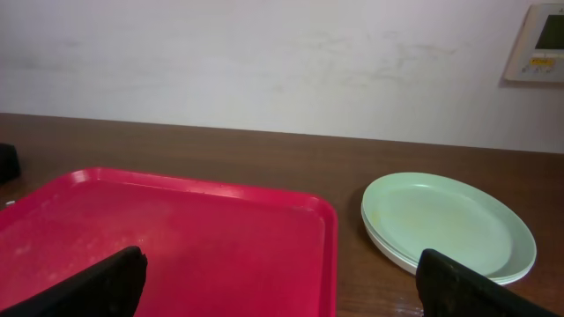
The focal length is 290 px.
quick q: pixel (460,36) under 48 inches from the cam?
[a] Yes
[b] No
a
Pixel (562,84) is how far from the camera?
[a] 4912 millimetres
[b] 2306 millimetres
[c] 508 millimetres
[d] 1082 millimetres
c
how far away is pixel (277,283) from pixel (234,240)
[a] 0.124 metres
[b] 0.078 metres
b
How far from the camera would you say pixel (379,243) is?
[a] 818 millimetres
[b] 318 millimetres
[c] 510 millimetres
b
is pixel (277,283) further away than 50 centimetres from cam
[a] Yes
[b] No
b
